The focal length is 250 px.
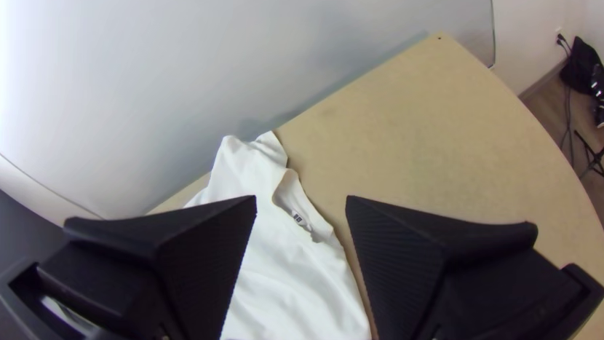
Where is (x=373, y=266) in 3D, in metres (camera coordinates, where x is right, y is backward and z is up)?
(0.025, -0.081, -0.034)

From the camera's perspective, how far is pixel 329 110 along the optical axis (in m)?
0.496

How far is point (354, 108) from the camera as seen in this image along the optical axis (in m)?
0.463

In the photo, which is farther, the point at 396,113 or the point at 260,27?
the point at 260,27

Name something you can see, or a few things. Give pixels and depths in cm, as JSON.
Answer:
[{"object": "collar label", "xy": [299, 218], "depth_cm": 40.8}]

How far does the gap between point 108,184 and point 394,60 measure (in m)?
1.058

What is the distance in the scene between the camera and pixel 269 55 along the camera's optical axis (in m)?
0.528

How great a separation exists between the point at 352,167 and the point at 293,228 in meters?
0.142

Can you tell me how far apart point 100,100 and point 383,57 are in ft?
2.559

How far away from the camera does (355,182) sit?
0.400m

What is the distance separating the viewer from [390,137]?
39.6 cm

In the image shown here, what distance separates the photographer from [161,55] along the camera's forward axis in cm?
45.7

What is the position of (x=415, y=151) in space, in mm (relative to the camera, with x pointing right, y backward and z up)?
(177, -362, 26)

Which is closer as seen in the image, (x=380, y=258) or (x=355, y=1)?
(x=380, y=258)

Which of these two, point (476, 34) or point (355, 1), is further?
point (476, 34)

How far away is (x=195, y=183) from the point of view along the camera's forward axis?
2.127 ft

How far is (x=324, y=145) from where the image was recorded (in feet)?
1.524

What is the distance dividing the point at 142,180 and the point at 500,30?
4.533 feet
